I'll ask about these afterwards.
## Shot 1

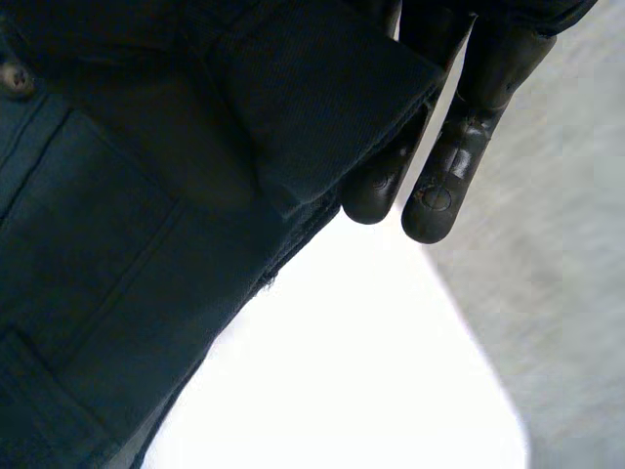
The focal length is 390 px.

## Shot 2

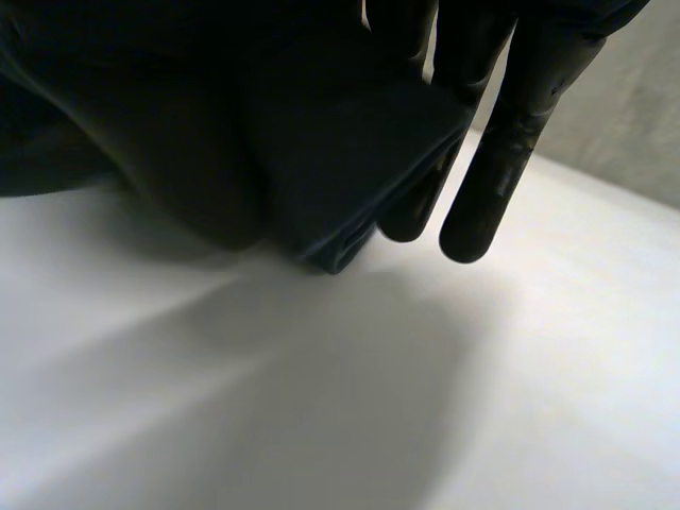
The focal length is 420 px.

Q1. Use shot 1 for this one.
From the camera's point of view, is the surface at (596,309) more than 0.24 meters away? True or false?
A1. True

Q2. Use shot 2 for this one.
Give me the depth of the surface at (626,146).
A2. 0.549 meters

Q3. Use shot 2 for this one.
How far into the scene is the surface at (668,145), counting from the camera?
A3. 0.521 meters

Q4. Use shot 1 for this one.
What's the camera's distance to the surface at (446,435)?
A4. 0.553 meters

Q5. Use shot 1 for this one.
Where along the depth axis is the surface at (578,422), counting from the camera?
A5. 0.634 meters

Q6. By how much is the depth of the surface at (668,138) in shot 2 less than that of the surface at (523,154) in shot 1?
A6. 0.086 meters

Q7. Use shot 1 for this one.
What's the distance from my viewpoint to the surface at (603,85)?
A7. 0.536 meters

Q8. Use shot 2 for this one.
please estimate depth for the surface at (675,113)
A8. 0.511 meters

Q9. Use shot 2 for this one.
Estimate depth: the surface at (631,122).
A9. 0.539 meters

